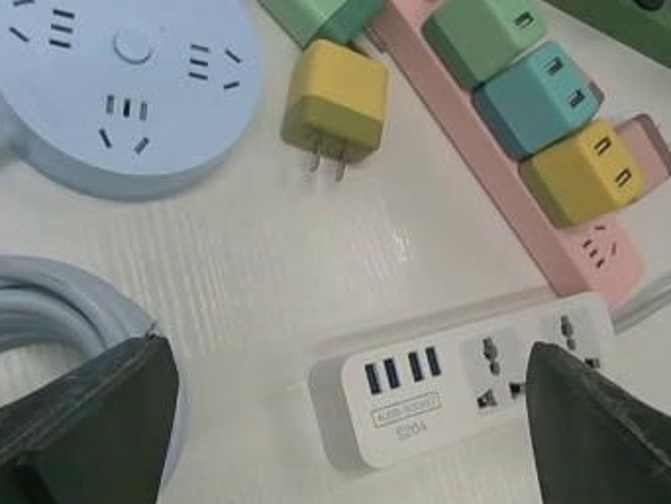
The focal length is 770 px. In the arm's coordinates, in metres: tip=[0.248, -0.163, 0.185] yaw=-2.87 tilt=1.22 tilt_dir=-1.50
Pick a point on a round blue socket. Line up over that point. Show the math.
Round blue socket: at (118, 53)
Where the gripper would land: (144, 417)
Gap right in the image ≈ -0.029 m
Gap up in the image ≈ 0.134 m
Image right, in the arm's axes = (cos(yaw), sin(yaw)) = (cos(-2.87), sin(-2.87)) = (-0.963, -0.268)
Image up, in the arm's axes = (-sin(yaw), cos(yaw)) = (0.268, -0.963)
Move = gap right × image right + gap up × image up = -0.029 × (-0.963, -0.268) + 0.134 × (0.268, -0.963) = (0.064, -0.121) m
Target = tip + move = (0.248, -0.163) + (0.064, -0.121) = (0.312, -0.284) m
Length of the move = √(0.064² + (-0.121)²) = 0.137 m
Lined up before moving (within 0.02 m)? 0.137 ≥ 0.02, so no
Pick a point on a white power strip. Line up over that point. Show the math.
White power strip: at (393, 403)
Where the gripper would land: (144, 417)
Gap right in the image ≈ 0.095 m
Gap up in the image ≈ 0.009 m
Image right, in the arm's axes = (cos(yaw), sin(yaw)) = (cos(-2.87), sin(-2.87)) = (-0.963, -0.268)
Image up, in the arm's axes = (-sin(yaw), cos(yaw)) = (0.268, -0.963)
Move = gap right × image right + gap up × image up = 0.095 × (-0.963, -0.268) + 0.009 × (0.268, -0.963) = (-0.089, -0.034) m
Target = tip + move = (0.248, -0.163) + (-0.089, -0.034) = (0.159, -0.197) m
Length of the move = √((-0.089)² + (-0.034)²) = 0.095 m
Lined up before moving (within 0.02 m)? 0.095 ≥ 0.02, so no
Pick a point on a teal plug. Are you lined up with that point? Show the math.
Teal plug: at (542, 99)
Where the gripper would land: (144, 417)
Gap right in the image ≈ 0.148 m
Gap up in the image ≈ 0.146 m
Image right, in the arm's axes = (cos(yaw), sin(yaw)) = (cos(-2.87), sin(-2.87)) = (-0.963, -0.268)
Image up, in the arm's axes = (-sin(yaw), cos(yaw)) = (0.268, -0.963)
Move = gap right × image right + gap up × image up = 0.148 × (-0.963, -0.268) + 0.146 × (0.268, -0.963) = (-0.103, -0.180) m
Target = tip + move = (0.248, -0.163) + (-0.103, -0.180) = (0.145, -0.343) m
Length of the move = √((-0.103)² + (-0.180)²) = 0.207 m
Lined up (within 0.02 m)? 0.207 ≥ 0.02, so no
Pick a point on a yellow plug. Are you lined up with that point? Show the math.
Yellow plug: at (585, 177)
Where the gripper would land: (144, 417)
Gap right in the image ≈ 0.176 m
Gap up in the image ≈ 0.114 m
Image right, in the arm's axes = (cos(yaw), sin(yaw)) = (cos(-2.87), sin(-2.87)) = (-0.963, -0.268)
Image up, in the arm's axes = (-sin(yaw), cos(yaw)) = (0.268, -0.963)
Move = gap right × image right + gap up × image up = 0.176 × (-0.963, -0.268) + 0.114 × (0.268, -0.963) = (-0.139, -0.157) m
Target = tip + move = (0.248, -0.163) + (-0.139, -0.157) = (0.109, -0.320) m
Length of the move = √((-0.139)² + (-0.157)²) = 0.210 m
Lined up (within 0.02 m)? 0.210 ≥ 0.02, so no
